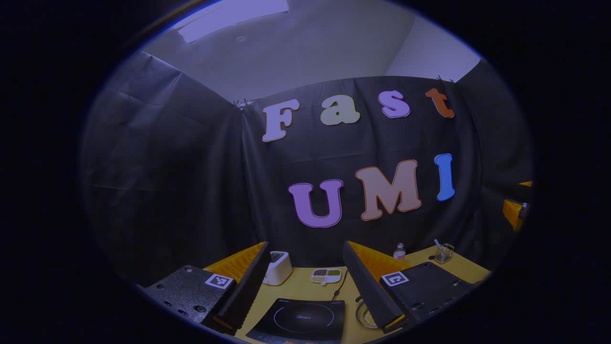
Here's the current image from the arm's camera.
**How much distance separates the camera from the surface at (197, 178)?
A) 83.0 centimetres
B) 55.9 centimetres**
B

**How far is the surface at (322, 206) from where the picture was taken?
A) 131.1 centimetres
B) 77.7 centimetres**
B

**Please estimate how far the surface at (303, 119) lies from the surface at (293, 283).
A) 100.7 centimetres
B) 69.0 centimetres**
A

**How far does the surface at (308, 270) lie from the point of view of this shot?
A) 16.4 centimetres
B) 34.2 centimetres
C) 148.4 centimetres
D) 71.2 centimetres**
D

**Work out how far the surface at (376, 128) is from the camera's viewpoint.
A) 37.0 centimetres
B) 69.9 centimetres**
B

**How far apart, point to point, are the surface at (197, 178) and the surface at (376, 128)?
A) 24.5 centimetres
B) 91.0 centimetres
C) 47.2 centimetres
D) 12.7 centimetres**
B

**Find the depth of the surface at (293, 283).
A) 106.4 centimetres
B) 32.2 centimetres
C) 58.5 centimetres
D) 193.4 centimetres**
C

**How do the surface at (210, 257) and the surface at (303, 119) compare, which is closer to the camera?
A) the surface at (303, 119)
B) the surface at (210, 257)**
B

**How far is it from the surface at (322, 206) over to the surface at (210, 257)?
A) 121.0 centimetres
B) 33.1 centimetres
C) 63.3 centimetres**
C

